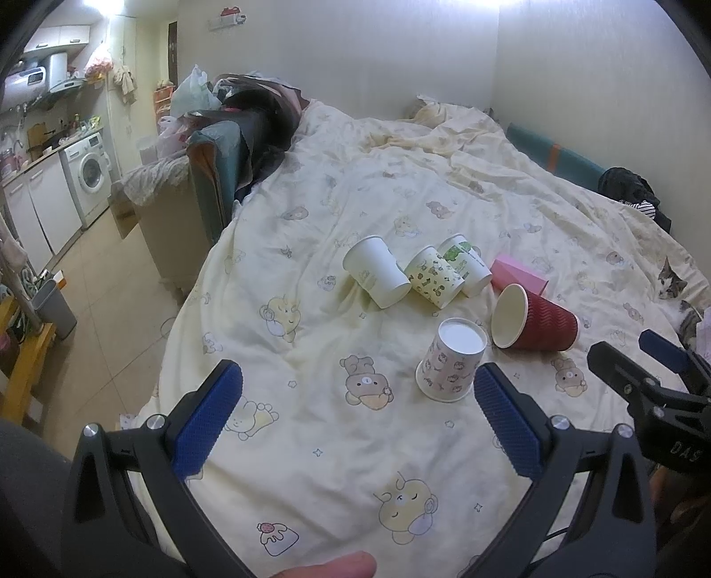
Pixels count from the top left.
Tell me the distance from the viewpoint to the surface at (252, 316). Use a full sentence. The surface at (252, 316) lies at roughly 315 millimetres from the camera.
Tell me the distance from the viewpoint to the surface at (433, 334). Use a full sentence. The surface at (433, 334) lies at roughly 348 millimetres from the camera.
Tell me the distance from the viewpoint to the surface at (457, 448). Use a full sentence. The surface at (457, 448) lies at roughly 222 millimetres from the camera.
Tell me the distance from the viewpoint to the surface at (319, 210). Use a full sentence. The surface at (319, 210) lies at roughly 518 millimetres from the camera.
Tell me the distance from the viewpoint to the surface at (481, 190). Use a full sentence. The surface at (481, 190) lies at roughly 742 millimetres from the camera.
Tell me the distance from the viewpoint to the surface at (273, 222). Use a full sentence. The surface at (273, 222) lies at roughly 454 millimetres from the camera.
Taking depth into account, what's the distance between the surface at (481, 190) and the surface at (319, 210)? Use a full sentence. From the surface at (481, 190) to the surface at (319, 210) it is 527 millimetres.
